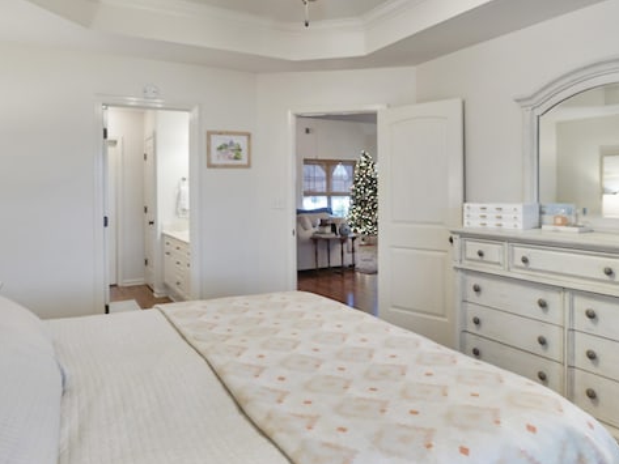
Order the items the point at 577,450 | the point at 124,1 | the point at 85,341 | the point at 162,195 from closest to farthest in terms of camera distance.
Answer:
1. the point at 577,450
2. the point at 85,341
3. the point at 124,1
4. the point at 162,195

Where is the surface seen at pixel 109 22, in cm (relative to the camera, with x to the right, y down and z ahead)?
(-138, -145, 320)

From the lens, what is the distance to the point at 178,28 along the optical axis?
3.42 m

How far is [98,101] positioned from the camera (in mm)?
3726

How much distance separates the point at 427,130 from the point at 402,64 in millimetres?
716

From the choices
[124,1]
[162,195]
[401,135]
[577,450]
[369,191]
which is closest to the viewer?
[577,450]

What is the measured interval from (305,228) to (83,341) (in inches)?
216

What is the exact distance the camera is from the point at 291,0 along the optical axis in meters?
3.25

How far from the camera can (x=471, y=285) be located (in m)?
2.82

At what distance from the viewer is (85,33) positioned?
3225 millimetres

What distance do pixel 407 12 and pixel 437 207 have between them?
1472mm

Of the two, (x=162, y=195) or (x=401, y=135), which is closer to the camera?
(x=401, y=135)

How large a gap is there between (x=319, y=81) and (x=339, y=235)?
333cm

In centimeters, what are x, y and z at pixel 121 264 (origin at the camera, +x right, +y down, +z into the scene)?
(-247, 42, 621)

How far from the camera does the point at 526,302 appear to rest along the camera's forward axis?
2.46 m

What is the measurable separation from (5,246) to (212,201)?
1.57 metres

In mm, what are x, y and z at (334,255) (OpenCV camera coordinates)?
(423, 386, 7650)

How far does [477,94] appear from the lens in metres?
3.39

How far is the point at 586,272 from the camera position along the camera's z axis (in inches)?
85.0

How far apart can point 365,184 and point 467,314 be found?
4.94m

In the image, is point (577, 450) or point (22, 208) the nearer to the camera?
point (577, 450)

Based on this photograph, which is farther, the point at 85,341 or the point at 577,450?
the point at 85,341

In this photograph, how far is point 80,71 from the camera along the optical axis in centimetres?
365
